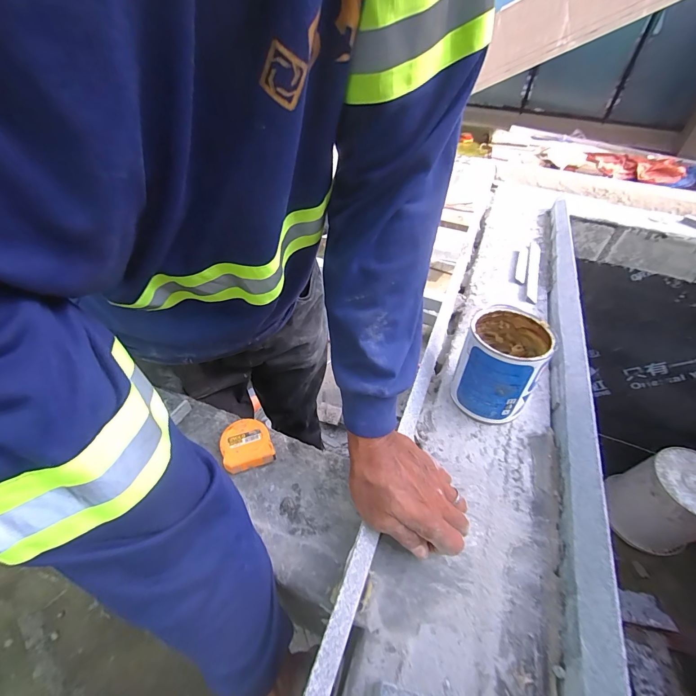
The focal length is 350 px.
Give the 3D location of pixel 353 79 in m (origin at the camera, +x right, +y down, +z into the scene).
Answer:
(0.003, -0.165, 0.212)

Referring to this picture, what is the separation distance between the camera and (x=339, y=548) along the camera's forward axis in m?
0.362

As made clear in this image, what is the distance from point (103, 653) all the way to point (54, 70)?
1.594m

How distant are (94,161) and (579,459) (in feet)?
1.659

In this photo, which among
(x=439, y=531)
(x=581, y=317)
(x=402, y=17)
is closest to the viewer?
(x=402, y=17)

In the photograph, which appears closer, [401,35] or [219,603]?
[401,35]

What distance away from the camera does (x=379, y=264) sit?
290 mm

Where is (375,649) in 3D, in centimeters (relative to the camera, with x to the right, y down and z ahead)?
(2.4, 26.6, 30.6)

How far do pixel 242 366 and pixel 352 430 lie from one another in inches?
11.44

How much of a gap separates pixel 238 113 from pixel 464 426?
429mm

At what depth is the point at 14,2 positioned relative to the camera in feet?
0.338

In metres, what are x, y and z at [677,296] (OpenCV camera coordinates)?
(1.014, -0.160, 1.065)

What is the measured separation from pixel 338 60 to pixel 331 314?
19.0 cm

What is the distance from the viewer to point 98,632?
113.5 centimetres

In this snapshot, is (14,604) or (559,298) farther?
(14,604)

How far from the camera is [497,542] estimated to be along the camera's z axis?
1.216 ft

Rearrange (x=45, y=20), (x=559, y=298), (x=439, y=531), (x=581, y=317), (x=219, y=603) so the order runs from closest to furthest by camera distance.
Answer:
(x=45, y=20)
(x=219, y=603)
(x=439, y=531)
(x=581, y=317)
(x=559, y=298)

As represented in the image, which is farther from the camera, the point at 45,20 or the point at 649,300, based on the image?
the point at 649,300

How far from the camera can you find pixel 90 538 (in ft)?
0.629

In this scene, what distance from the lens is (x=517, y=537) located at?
37.5 centimetres

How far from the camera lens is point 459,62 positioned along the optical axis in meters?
0.221

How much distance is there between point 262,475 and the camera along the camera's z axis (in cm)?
41.4

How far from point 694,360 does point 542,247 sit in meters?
0.834
